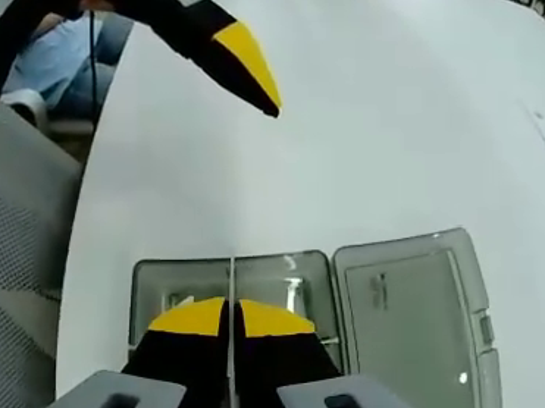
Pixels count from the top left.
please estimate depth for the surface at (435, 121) approximately 298 millimetres
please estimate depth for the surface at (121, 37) approximately 784 millimetres
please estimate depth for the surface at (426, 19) approximately 422 millimetres
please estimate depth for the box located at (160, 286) approximately 182 millimetres
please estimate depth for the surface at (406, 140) approximately 282 millimetres
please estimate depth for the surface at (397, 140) approximately 282 millimetres
